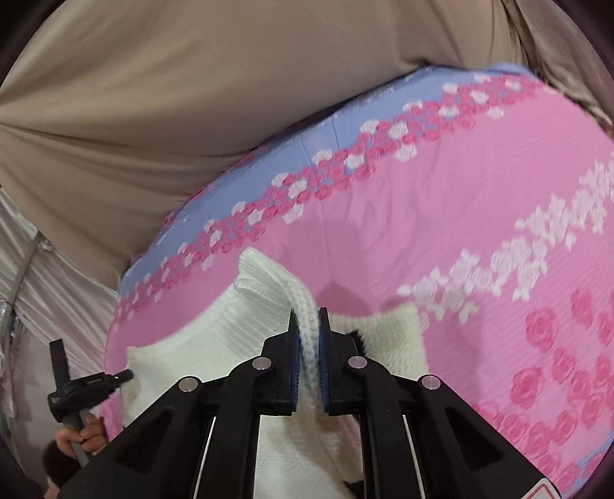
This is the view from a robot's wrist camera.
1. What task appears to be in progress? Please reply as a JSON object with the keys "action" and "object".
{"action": "grasping and handling", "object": "white knitted fabric item"}
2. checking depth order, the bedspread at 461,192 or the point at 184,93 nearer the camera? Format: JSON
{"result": "bedspread at 461,192"}
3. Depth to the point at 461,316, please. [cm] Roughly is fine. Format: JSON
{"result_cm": 18}
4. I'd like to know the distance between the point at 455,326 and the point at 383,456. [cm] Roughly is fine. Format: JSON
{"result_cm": 19}
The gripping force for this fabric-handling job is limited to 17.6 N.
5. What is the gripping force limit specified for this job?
The gripping force limit is 17.6 N.
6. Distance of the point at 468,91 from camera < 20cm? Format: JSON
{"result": false}
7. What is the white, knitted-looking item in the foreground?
A piece of knitted fabric, possibly a garment
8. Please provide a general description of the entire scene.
The photo looks down on a pink and blue surface decorated with pink and white floral patterns, with a plain beige fabric-like surface behind it. A white knitted item lies in the foreground, where the black fingers of a gripper meet a raised fold of it. At the lower left, a hand holds another black device whose tip touches the edge of the white item.
